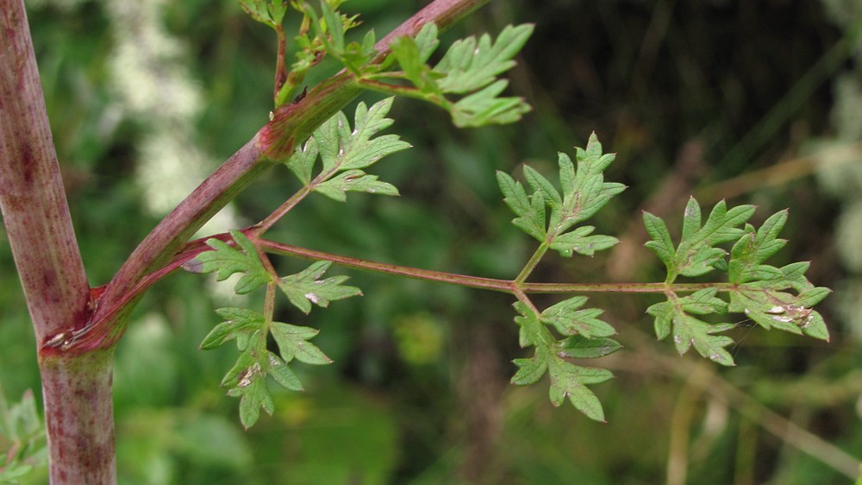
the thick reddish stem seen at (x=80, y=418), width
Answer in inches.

I'd put it at 0.5 in.

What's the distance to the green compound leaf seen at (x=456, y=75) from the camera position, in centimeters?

Somewhere near 22.0 cm.

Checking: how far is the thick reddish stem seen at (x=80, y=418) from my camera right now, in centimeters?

It's 23.7 cm away.

